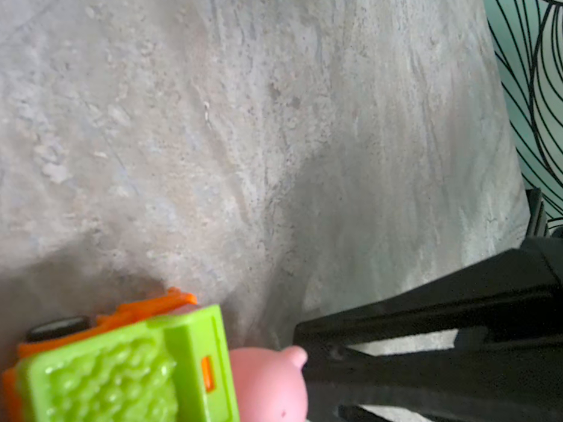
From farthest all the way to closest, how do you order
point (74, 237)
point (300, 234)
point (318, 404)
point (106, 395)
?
point (300, 234) → point (318, 404) → point (74, 237) → point (106, 395)

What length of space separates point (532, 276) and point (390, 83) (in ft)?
0.470

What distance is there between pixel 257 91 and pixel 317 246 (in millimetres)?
61

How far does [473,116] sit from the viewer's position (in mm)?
356

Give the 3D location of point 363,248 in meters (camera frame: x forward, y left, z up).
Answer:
(0.197, -0.038, -0.018)

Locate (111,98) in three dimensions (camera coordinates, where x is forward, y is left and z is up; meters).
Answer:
(0.107, 0.046, 0.028)

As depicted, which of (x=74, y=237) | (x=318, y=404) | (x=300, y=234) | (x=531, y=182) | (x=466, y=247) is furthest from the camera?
(x=531, y=182)

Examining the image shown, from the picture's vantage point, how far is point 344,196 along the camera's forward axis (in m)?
0.190

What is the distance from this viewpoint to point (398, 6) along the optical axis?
0.857ft

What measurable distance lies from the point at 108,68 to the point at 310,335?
0.332ft

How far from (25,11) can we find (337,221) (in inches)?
5.19

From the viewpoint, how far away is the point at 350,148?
199 mm

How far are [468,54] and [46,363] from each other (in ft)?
1.251

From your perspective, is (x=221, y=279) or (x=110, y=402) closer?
(x=110, y=402)

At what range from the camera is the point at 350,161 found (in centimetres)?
19.9

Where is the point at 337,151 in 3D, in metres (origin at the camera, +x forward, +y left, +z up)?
(0.190, -0.024, 0.024)

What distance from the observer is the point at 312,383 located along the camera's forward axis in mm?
124

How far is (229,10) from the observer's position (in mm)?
147

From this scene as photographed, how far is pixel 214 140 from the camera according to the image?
13.4 cm

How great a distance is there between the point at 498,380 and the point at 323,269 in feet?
0.260

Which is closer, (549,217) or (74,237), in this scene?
(74,237)

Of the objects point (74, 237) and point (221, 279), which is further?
point (221, 279)

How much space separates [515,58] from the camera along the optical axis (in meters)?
0.485
